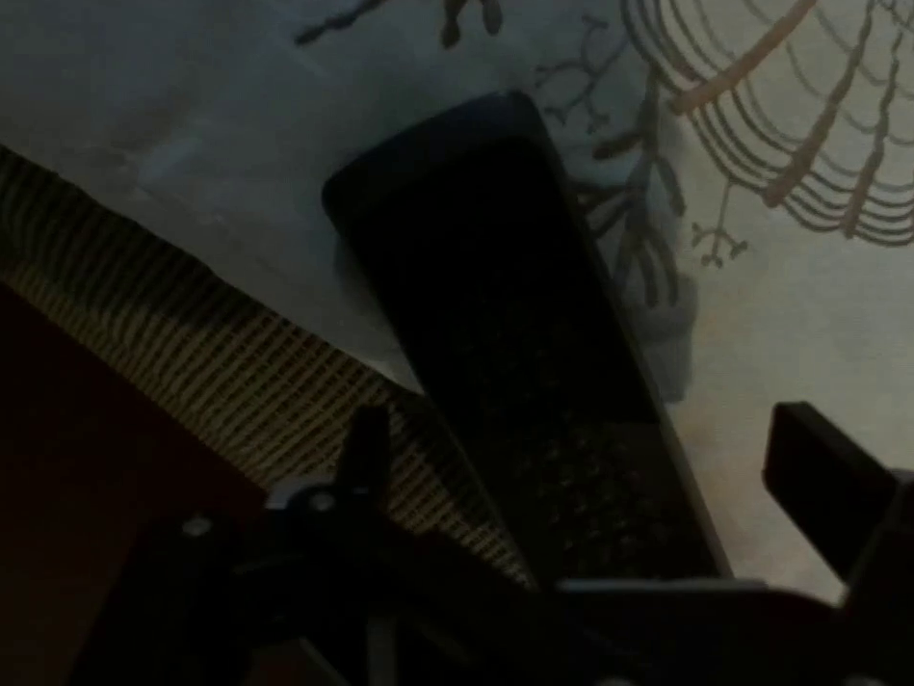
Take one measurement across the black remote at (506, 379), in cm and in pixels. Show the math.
Physical size ~ 4.9 cm
Opposite edges: (440, 411), (625, 324)
Apparent size = sqrt((625 - 440)**2 + (411 - 324)**2) = 204 px
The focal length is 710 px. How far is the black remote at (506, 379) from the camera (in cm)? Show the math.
Depth = focal length * physical size / apparent size = 710 * 4.9 / 204 = 17.1 cm
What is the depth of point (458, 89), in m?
0.163
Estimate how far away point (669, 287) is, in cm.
18.3
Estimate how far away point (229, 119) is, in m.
0.159
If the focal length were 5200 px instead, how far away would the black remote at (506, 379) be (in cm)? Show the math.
Depth = focal length * physical size / apparent size = 5200 * 4.9 / 204 = 124.9 cm
